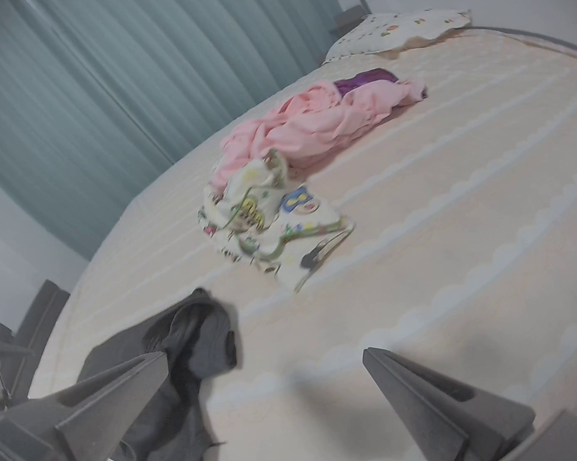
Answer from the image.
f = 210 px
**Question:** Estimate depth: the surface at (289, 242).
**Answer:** Somewhere near 8.8in.

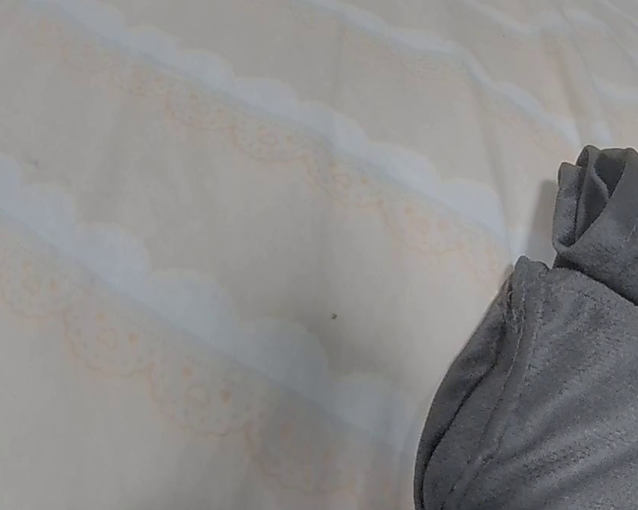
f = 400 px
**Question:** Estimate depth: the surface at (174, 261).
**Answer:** Somewhere near 4.3in.

